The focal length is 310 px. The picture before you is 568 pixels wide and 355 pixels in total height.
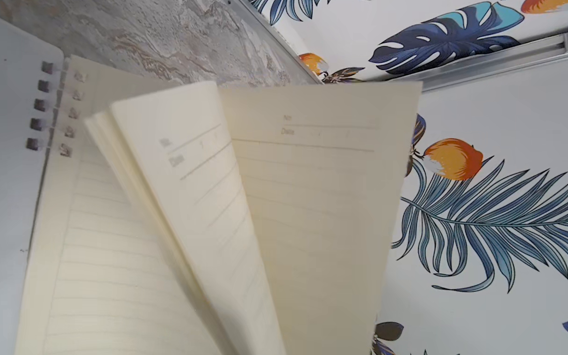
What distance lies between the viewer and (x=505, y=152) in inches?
23.41

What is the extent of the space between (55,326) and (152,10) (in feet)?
0.682

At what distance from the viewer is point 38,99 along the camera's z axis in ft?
0.475

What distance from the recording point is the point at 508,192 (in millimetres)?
584

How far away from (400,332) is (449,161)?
0.316m

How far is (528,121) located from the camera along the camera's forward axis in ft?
1.924

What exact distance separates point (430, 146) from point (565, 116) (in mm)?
184

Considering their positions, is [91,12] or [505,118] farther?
[505,118]

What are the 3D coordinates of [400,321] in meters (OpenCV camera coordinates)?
(0.220, 0.263, 0.626)

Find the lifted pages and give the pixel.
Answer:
[308,227]

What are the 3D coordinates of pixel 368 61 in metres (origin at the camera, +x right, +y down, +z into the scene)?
(0.145, -0.193, 0.608)

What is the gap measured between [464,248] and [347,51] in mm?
384

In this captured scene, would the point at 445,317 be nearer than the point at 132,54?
No

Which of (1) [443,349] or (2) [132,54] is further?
(1) [443,349]

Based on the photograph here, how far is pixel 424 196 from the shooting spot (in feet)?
2.092

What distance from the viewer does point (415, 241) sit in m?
0.634

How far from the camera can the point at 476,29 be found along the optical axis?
0.538 metres

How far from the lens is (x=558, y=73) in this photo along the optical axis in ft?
1.899
